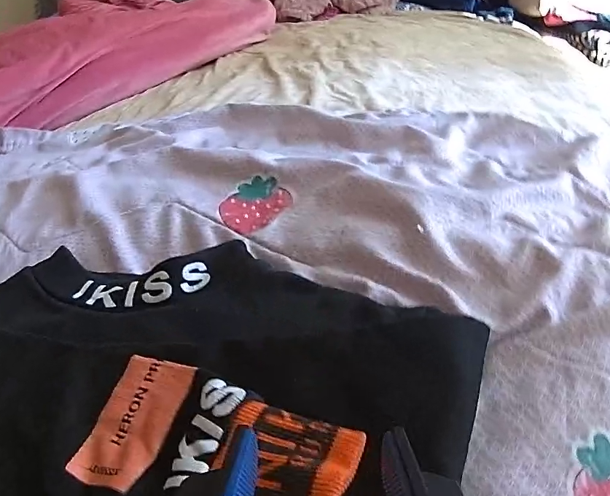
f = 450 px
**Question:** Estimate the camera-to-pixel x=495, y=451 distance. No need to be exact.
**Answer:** Around 166 mm.

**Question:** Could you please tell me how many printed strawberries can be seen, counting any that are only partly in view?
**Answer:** Two strawberries

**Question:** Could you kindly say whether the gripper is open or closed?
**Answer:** The gripper is open, with a gap between its two fingers.

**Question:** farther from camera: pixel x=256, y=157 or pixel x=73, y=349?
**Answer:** pixel x=256, y=157

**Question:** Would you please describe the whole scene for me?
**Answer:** A black garment with white lettering on its collar lies on a pale lilac cloth printed with strawberries, with an orange and black knitted piece on top of it. Behind the cloth is a cream-coloured cover, with a pink blanket at the upper left and more fabrics along the top edge. The tips of a gripper show at the bottom of the picture.

